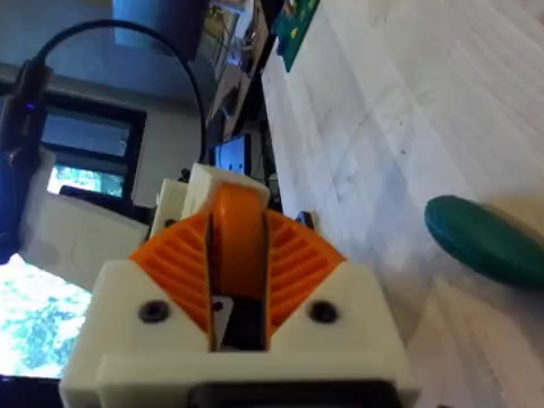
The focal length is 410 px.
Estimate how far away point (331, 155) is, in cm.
47.7
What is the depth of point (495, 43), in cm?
27.1
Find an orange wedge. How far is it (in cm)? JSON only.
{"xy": [238, 240], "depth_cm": 15.1}
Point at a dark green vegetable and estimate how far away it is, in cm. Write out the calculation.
Pixel: (493, 239)
Edges: (480, 273), (512, 219)
Size in the image = √((512 - 480)² + (273 - 219)²) = 63 px
Physical size ≈ 3.3 cm
Distance = focal length × physical size / size in the image = 410 × 3.3 / 63 = 21.5 cm
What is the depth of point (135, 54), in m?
3.020
